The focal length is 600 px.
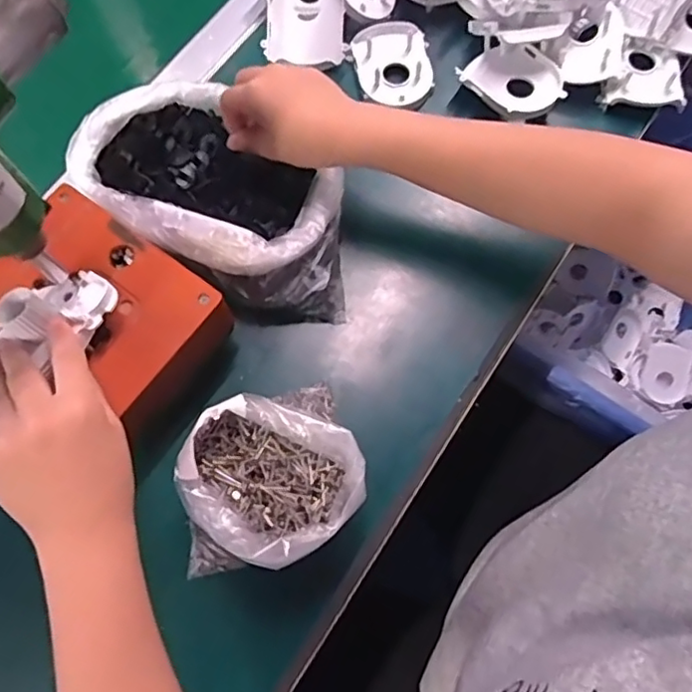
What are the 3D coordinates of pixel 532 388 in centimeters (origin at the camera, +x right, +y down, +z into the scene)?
(19.5, 4.5, 63.0)

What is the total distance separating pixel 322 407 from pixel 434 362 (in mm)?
95

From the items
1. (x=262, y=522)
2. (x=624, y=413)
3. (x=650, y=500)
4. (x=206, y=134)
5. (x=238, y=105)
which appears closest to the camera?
(x=650, y=500)

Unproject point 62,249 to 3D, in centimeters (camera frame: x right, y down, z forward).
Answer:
(-19.4, -6.6, 41.3)

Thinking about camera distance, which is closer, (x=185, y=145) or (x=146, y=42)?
(x=185, y=145)

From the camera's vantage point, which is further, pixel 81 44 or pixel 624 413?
pixel 81 44

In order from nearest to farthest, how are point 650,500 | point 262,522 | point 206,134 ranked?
point 650,500 → point 262,522 → point 206,134

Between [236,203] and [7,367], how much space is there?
0.215 m

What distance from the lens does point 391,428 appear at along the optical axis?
45.7cm

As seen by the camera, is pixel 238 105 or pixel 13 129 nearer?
pixel 238 105

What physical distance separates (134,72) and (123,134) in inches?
28.11

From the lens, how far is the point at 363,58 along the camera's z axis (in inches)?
21.11

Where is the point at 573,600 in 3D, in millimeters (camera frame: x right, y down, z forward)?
(125, 141, 330)

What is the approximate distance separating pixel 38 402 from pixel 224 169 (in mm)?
249

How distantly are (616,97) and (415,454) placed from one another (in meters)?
0.344

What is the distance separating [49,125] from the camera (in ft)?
3.409

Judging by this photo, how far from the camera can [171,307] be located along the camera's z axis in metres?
0.399

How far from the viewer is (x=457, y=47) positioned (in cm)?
53.7

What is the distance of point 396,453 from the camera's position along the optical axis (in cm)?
45.2

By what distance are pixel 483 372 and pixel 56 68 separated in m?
0.943

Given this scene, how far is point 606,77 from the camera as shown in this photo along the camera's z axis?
20.44 inches

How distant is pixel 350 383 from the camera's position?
0.464 metres

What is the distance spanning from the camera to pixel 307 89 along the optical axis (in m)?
0.435
